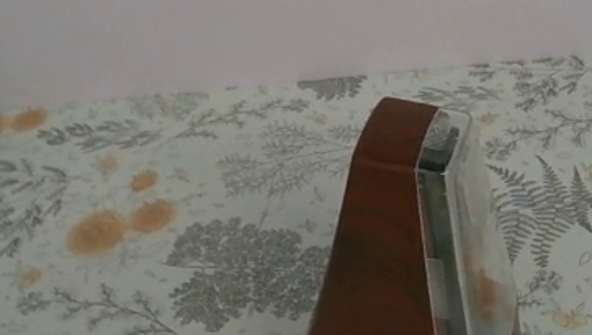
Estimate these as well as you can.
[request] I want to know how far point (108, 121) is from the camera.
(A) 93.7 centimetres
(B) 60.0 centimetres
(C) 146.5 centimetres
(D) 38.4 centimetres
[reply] B
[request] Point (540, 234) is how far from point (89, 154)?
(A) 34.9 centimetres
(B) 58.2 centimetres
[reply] A
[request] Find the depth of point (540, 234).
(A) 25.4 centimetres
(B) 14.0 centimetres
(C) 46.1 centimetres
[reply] C
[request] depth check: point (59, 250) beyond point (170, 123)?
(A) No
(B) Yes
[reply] A
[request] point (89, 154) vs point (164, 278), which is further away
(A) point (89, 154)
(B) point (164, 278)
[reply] A
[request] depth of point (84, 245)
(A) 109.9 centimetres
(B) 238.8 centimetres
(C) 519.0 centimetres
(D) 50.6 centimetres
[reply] D
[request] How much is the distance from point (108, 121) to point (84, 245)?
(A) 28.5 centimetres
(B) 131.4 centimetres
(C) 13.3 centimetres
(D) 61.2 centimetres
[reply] C
